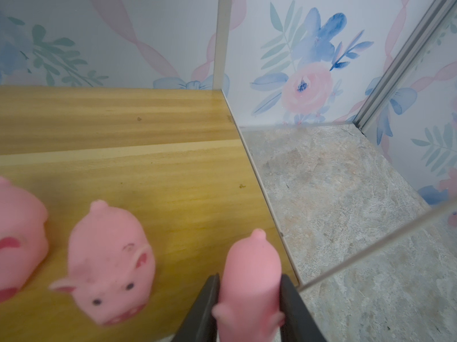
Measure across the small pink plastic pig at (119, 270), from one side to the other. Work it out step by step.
Actual size ≈ 3.8 cm
Opposite edges: (68, 249), (151, 284)
Size in pixels = √((151 - 68)² + (284 - 249)²) = 90 px
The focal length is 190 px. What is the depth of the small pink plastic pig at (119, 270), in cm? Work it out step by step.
Depth = focal length · actual size / size in pixels = 190 · 3.8 / 90 = 8.0 cm
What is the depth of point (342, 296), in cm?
27.2
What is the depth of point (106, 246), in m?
0.08
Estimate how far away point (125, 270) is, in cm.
8.0
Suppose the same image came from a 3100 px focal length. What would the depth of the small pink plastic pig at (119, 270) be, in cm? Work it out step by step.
Depth = focal length · actual size / size in pixels = 3100 · 3.8 / 90 = 130.9 cm
